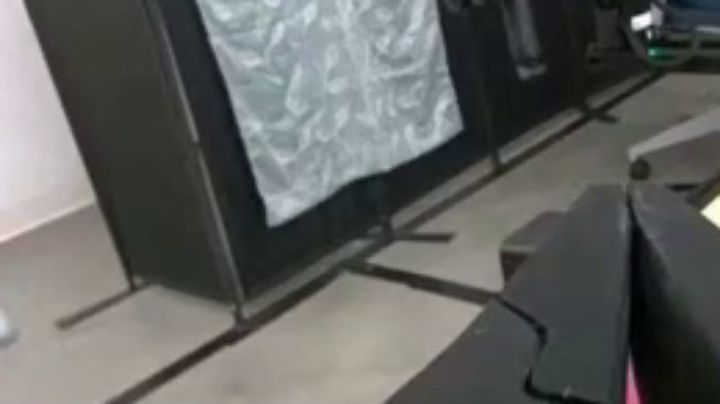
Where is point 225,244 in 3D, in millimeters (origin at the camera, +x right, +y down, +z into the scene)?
(-292, 91, 2196)

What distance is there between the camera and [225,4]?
2088 millimetres

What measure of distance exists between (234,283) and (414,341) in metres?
0.464

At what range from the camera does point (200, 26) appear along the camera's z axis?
2.066 m

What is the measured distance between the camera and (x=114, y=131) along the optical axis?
2.276m

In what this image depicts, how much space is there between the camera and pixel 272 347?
218.1 cm

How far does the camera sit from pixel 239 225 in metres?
2.223

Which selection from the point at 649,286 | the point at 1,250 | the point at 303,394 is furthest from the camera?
the point at 1,250

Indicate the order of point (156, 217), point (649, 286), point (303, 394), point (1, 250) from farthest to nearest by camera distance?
1. point (1, 250)
2. point (156, 217)
3. point (303, 394)
4. point (649, 286)

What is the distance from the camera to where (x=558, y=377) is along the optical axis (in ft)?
0.205

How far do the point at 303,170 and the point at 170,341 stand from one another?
0.502m

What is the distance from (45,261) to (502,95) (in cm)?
148.6

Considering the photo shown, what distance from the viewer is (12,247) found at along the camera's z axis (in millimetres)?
3215

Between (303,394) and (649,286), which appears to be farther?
(303,394)

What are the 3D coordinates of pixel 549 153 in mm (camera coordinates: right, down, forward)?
(616, -154, 2887)

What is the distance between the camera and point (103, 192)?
2.437m

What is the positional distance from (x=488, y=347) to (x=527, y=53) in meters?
0.823

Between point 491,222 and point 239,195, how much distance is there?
27.68 inches

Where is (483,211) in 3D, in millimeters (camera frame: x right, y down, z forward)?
(357, 28, 2599)

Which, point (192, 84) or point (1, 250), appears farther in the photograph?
point (1, 250)

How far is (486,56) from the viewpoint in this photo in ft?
8.999

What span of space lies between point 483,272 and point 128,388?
2.721 ft
